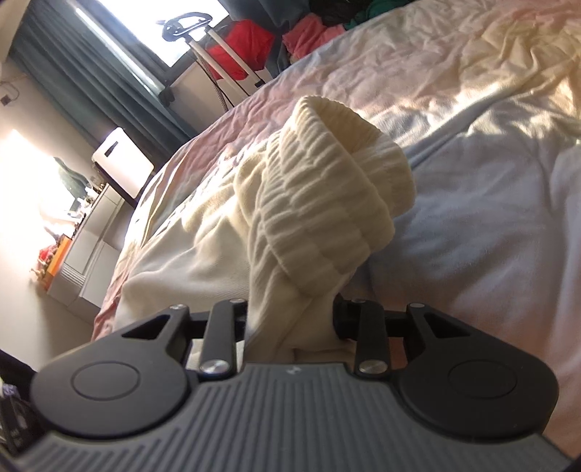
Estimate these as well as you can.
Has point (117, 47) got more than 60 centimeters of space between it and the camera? yes
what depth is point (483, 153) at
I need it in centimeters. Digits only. 17.1
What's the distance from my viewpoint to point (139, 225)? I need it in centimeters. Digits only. 57.4
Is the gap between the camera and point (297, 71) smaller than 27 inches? yes
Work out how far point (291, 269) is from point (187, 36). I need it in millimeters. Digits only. 1260
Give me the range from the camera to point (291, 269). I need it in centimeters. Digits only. 9.5
